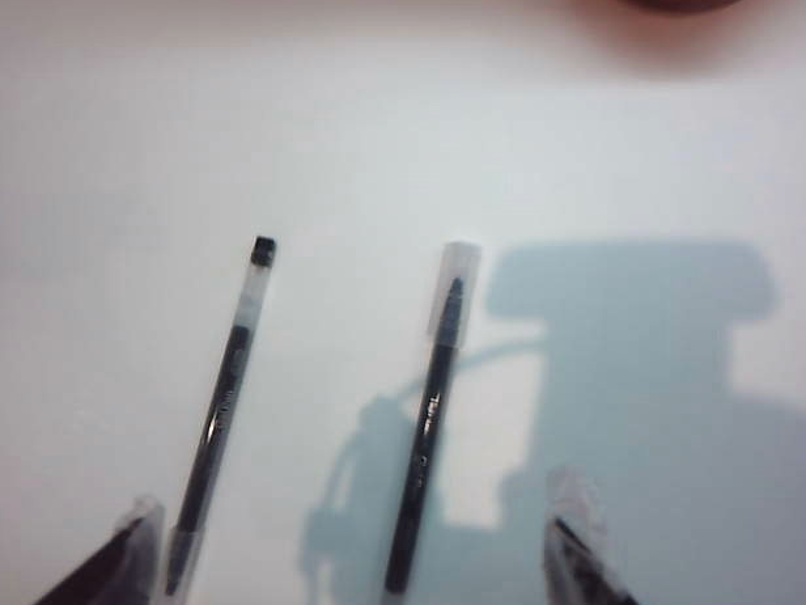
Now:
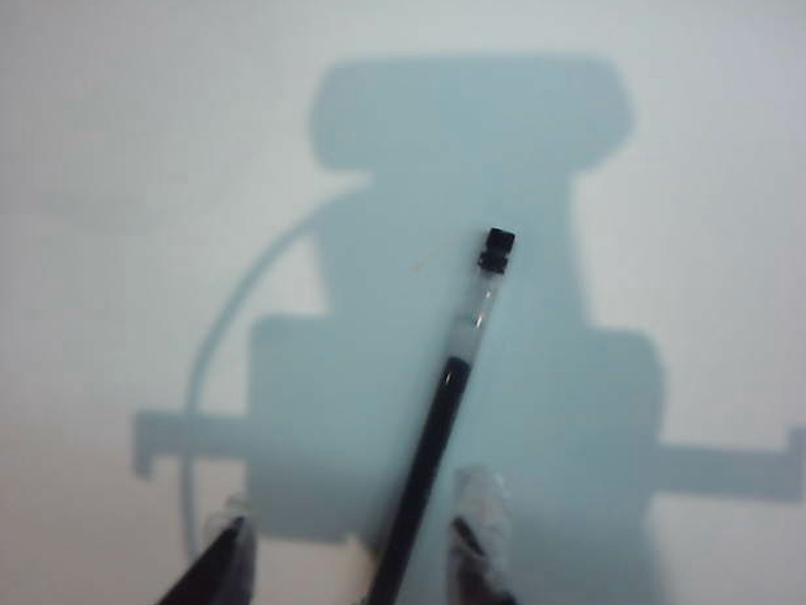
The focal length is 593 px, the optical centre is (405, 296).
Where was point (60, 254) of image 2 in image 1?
[10, 298]
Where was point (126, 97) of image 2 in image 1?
[55, 193]
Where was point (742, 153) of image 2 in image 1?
[410, 161]
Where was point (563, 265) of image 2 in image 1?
[305, 253]
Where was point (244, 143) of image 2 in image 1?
[117, 209]
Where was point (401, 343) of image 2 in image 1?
[206, 324]
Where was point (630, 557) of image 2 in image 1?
[361, 464]
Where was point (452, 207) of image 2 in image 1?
[237, 227]
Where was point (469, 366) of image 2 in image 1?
[248, 333]
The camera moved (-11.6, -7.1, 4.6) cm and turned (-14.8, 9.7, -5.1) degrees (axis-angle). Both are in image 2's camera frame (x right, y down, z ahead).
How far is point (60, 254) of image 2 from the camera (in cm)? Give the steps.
Same point in image 1: (10, 298)
Lens distortion: small
With the camera's turn undone = (10, 298) rotated by (14.8, -9.7, 5.1) degrees = (-170, 82)
Parallax in x = -170 - 60 = -230 px
Pixels from centre = -170 - 405 = -575 px
Depth = (focal length * move right - pixels from centre * move ahead) / parallax = (593 * (-11.6) - (-575) * 4.6) / (-230) = (-6878.8 - (-2645)) / (-230) = -4233.8 / (-230) = 18.4 cm
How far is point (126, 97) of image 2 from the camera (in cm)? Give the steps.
Same point in image 1: (55, 193)
Lens distortion: small
With the camera's turn undone = (55, 193) rotated by (14.8, -9.7, 5.1) degrees = (-122, -48)
Parallax in x = -122 - 126 = -248 px
Pixels from centre = -122 - 405 = -527 px
Depth = (focal length * move right - pixels from centre * move ahead) / parallax = (593 * (-11.6) - (-527) * 4.6) / (-248) = (-6878.8 - (-2424.2)) / (-248) = -4454.6 / (-248) = 18.0 cm
